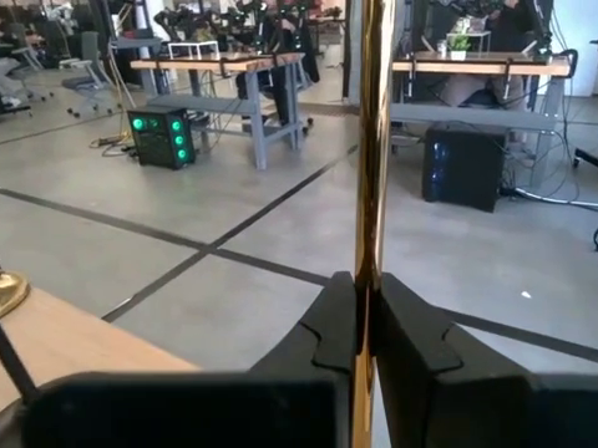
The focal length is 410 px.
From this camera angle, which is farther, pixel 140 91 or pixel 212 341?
pixel 140 91

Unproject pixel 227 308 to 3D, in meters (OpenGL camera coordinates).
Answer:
(-0.311, -0.369, -1.809)

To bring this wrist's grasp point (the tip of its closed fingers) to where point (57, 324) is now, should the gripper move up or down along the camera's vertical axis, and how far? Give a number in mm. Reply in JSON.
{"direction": "down", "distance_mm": 47}

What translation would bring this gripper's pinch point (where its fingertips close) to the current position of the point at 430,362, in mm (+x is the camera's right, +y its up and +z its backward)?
(2, -4, 46)

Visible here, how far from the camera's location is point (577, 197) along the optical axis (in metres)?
2.403

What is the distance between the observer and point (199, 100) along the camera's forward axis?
350.9 centimetres

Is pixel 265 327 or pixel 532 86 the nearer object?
pixel 265 327

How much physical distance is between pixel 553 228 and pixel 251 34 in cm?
279.5

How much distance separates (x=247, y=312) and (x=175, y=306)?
0.341 metres

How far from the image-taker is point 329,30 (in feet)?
17.958

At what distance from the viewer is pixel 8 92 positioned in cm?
544.2

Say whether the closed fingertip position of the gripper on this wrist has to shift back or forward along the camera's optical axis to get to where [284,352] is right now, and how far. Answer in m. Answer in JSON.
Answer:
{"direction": "back", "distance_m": 0.044}

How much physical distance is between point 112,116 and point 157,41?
217.1cm

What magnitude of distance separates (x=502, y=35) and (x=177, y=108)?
251.3cm

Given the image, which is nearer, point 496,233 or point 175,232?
point 496,233

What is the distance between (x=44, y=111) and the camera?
18.619 ft

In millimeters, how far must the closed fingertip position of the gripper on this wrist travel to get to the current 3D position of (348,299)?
23

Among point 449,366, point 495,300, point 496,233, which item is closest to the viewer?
point 449,366

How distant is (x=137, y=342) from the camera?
0.248 m

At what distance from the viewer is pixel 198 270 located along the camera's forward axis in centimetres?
209.5

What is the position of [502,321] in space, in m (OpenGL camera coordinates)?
(0.816, -0.392, -1.564)

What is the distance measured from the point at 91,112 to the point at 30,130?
73.6cm

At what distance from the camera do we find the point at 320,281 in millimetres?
1912

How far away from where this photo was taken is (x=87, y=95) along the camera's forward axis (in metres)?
5.607

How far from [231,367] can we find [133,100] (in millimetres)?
3457

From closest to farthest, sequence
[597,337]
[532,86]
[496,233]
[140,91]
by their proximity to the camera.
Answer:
1. [597,337]
2. [496,233]
3. [532,86]
4. [140,91]

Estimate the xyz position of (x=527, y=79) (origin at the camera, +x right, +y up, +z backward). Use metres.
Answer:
(1.404, 0.892, -2.371)
